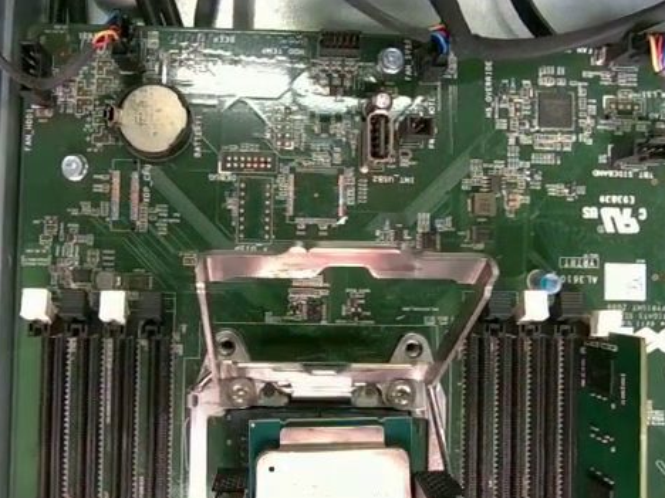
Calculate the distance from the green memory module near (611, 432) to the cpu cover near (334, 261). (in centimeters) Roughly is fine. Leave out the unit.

9

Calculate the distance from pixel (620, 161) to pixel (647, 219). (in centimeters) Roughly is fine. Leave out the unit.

2

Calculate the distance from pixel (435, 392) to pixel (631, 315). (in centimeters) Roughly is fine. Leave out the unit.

7

